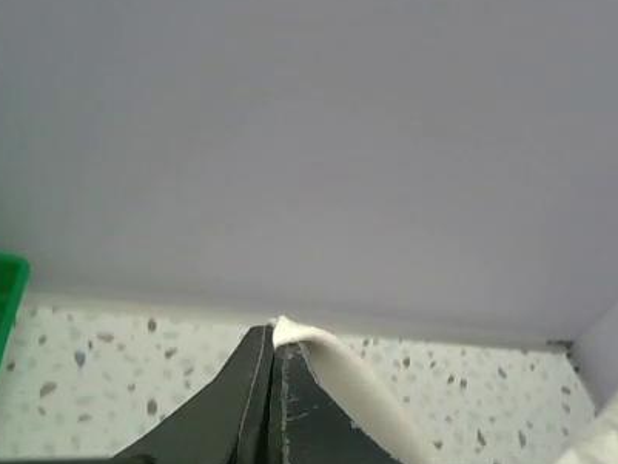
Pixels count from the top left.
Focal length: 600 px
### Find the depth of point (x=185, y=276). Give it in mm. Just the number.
789

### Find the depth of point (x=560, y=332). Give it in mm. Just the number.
1060

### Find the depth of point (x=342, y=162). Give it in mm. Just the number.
707

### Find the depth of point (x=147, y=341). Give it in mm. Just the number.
751

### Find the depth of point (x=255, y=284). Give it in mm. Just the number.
824

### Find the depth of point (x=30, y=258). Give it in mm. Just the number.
720

